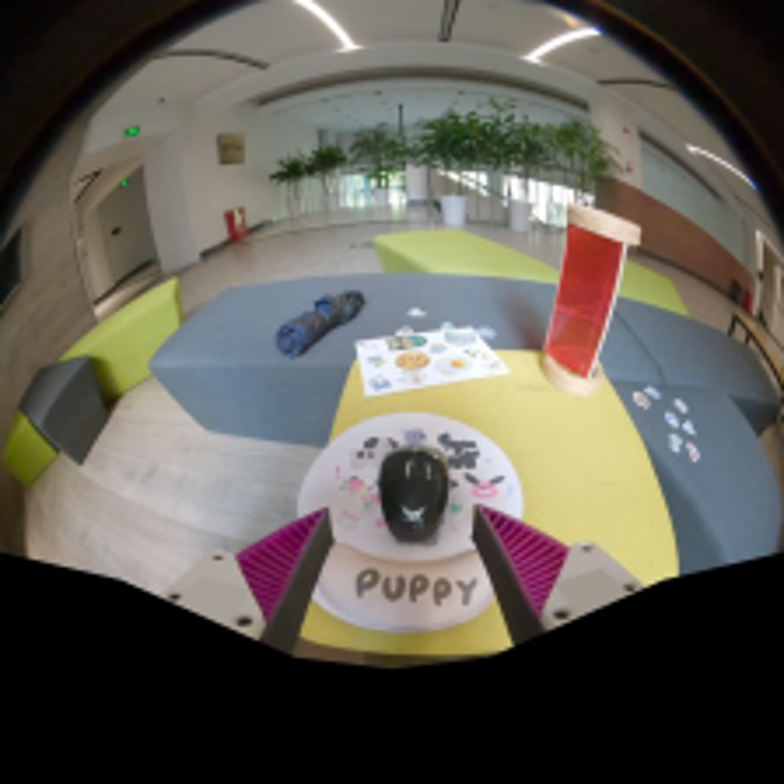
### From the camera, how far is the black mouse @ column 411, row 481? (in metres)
~0.249 m.

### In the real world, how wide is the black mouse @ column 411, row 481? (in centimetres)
~5.6 cm.

